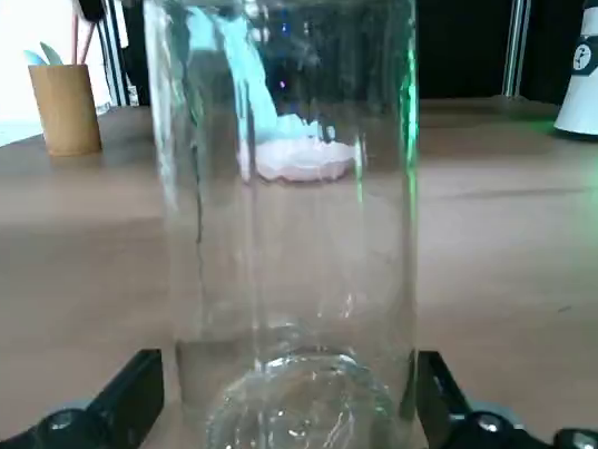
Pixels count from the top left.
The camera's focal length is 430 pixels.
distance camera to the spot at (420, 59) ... 124.1 cm
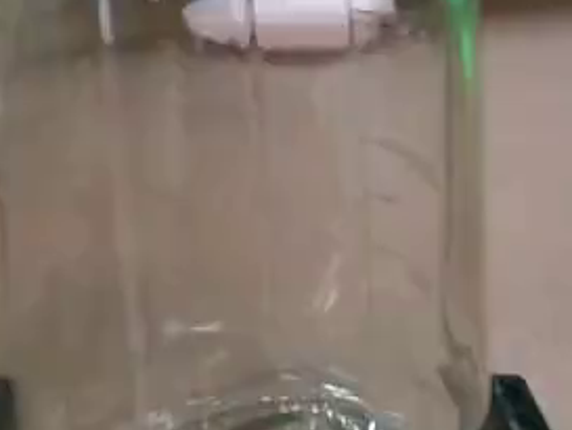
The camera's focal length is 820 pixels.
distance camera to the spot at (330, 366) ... 13.8 cm
